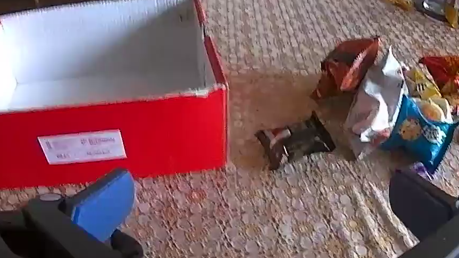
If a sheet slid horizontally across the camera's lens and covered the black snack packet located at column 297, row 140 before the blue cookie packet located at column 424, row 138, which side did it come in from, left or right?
left
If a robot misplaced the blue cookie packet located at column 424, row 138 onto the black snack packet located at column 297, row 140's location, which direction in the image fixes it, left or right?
right
